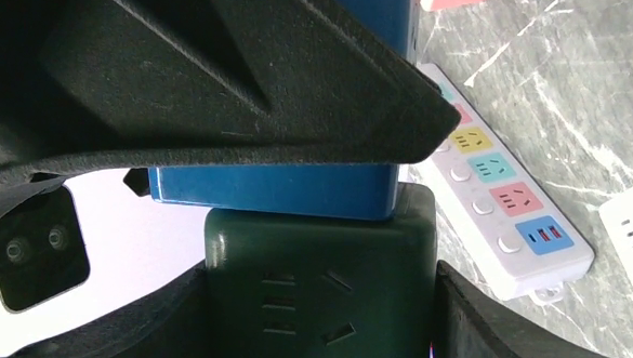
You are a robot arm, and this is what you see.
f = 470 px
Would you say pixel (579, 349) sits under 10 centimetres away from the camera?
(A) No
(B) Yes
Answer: (B) Yes
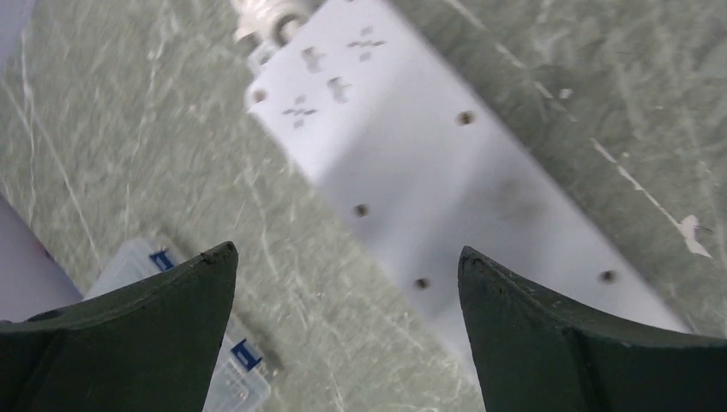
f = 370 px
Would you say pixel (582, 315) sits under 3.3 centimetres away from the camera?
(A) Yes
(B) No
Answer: (B) No
